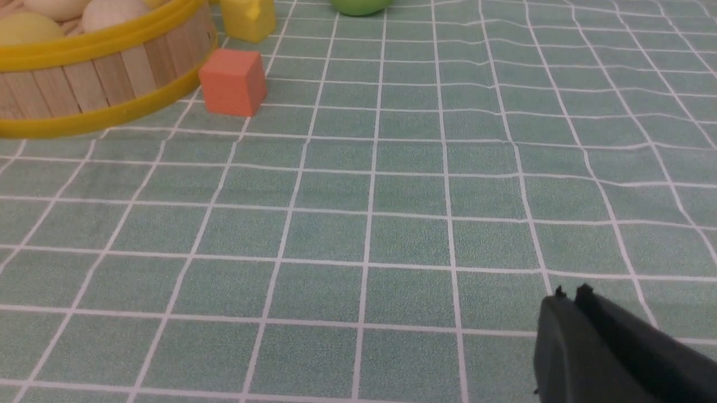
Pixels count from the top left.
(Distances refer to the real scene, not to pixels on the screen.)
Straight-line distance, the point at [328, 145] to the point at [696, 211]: 22.6cm.
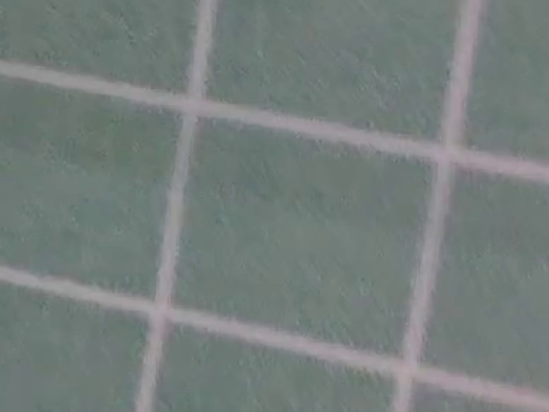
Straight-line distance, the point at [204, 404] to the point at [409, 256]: 4.6cm.
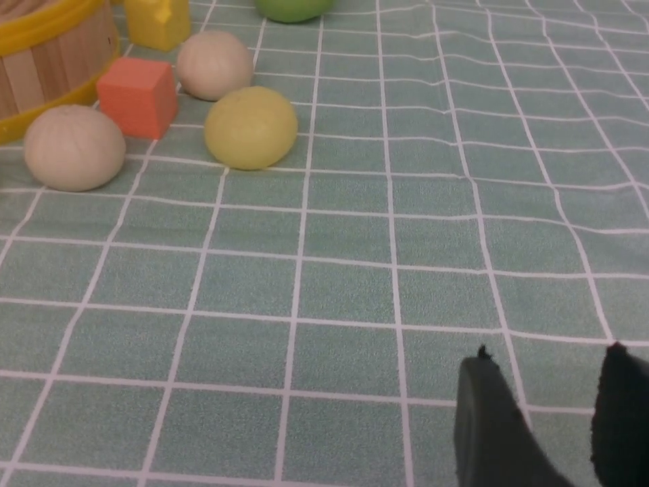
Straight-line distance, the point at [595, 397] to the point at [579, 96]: 25.3cm.
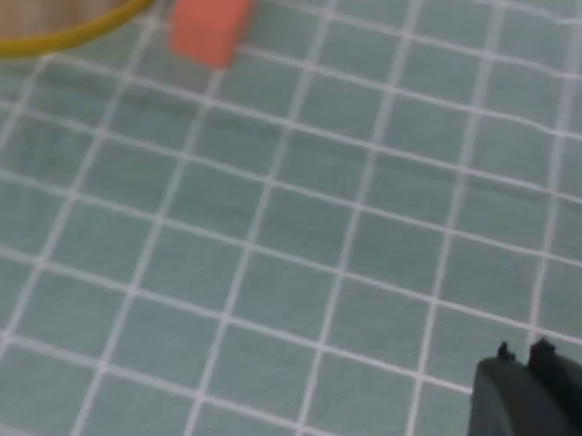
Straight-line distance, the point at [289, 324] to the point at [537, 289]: 11.5cm.
